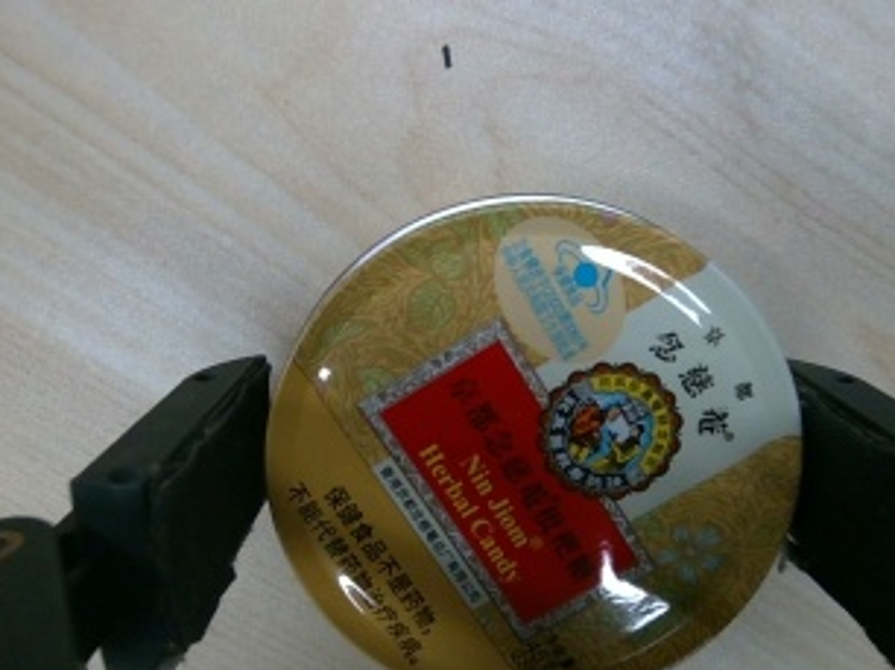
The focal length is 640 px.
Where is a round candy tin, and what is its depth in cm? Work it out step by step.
Location: (536, 431)
Opposite edges: (270, 447), (799, 447)
Apparent size = 799 - 270 = 529 px
Real size ~ 6.0 cm
Distance from the camera = focal length * real size / apparent size = 640 * 6.0 / 529 = 7.3 cm
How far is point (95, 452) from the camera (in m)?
0.11
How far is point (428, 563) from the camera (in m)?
0.08
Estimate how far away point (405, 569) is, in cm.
8.3
